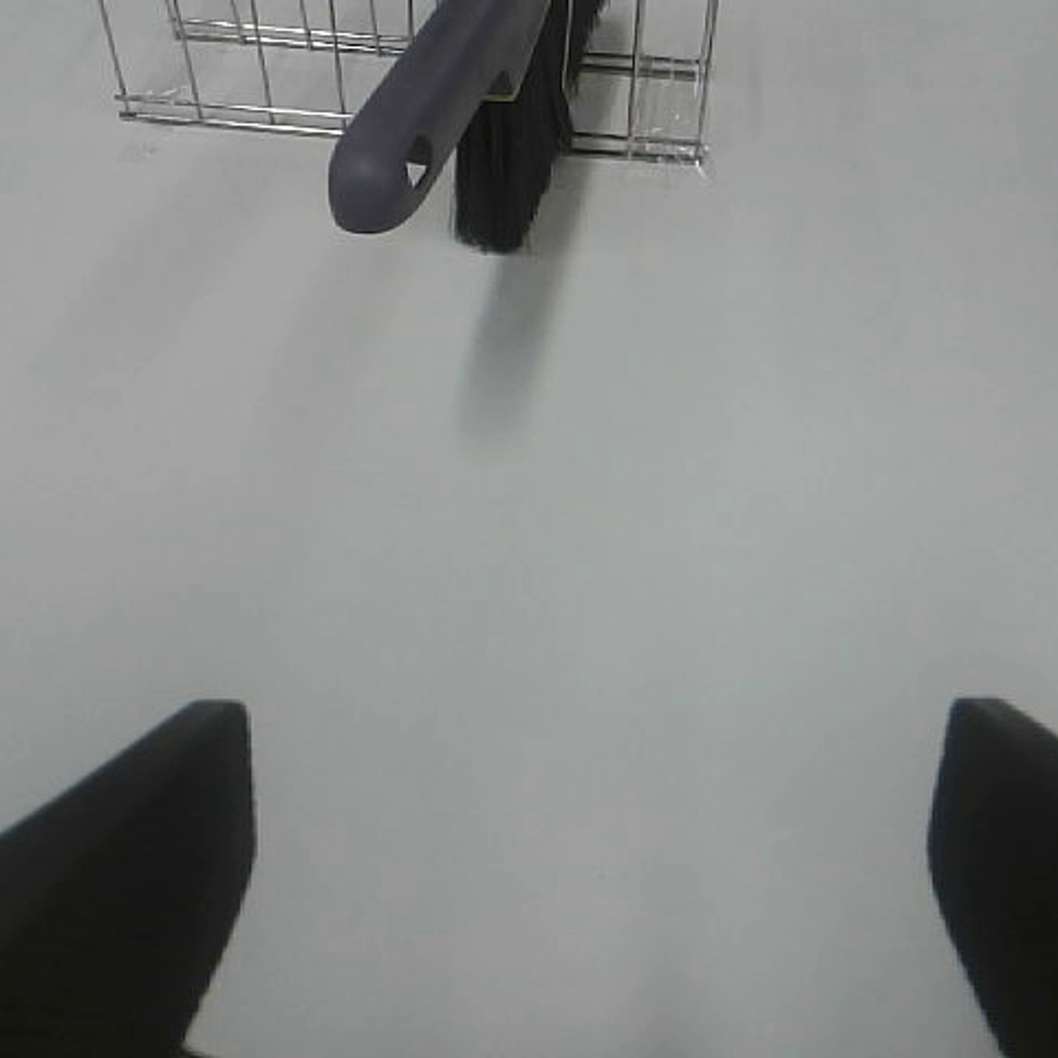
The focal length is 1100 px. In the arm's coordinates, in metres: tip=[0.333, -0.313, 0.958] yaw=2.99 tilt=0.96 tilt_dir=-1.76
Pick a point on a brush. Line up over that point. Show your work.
Brush: pixel (441, 113)
Spot straight below the gripper: below the image
Gap right in the image ≈ -0.041 m
Gap up in the image ≈ 0.302 m
Image right, in the arm's axes = (cos(yaw), sin(yaw)) = (cos(2.99), sin(2.99)) = (-0.989, 0.151)
Image up, in the arm's axes = (-sin(yaw), cos(yaw)) = (-0.151, -0.989)
Move = gap right × image right + gap up × image up = -0.041 × (-0.989, 0.151) + 0.302 × (-0.151, -0.989) = (-0.005, -0.305) m
New position = tip + move = (0.333, -0.313) + (-0.005, -0.305) = (0.328, -0.618) m
Length of the move = √((-0.005)² + (-0.305)²) = 0.305 m
Already lined up (within 0.02 m)? 0.305 ≥ 0.02, so no
